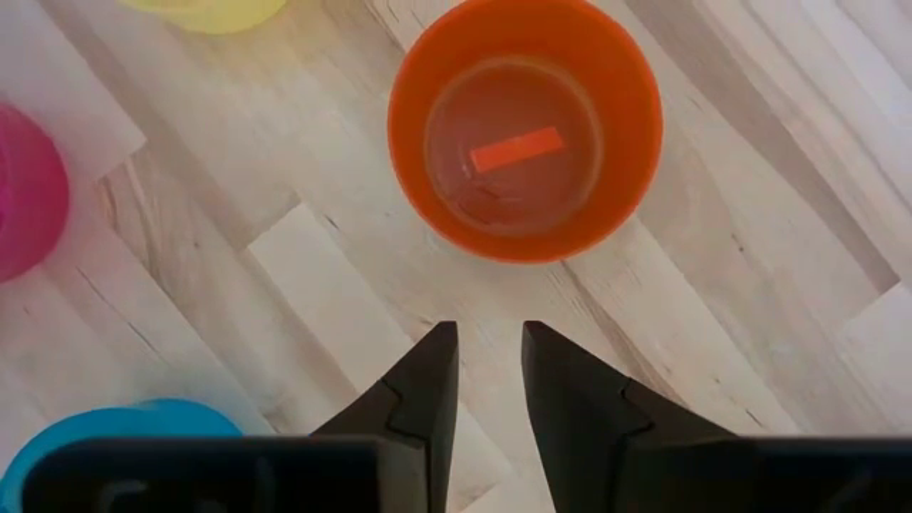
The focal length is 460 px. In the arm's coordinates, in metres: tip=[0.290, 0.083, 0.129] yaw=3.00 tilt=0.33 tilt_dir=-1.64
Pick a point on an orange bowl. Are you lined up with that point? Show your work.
Orange bowl: pixel (526, 130)
Where the gripper would land: (479, 285)
Gap right in the picture ~ 0.024 m
Gap up in the picture ~ 0.083 m
Picture right, in the arm's axes = (cos(yaw), sin(yaw)) = (cos(3.00), sin(3.00)) = (-0.990, 0.141)
Picture up, in the arm's axes = (-sin(yaw), cos(yaw)) = (-0.141, -0.990)
Move = gap right * picture right + gap up * picture up = 0.024 * (-0.990, 0.141) + 0.083 * (-0.141, -0.990) = (-0.035, -0.079) m
New position = tip + move = (0.290, 0.083) + (-0.035, -0.079) = (0.255, 0.004) m
Length of the move = sqrt((-0.035)**2 + (-0.079)**2) = 0.086 m
Lined up (within 0.02 m)? 0.086 >= 0.02, so no
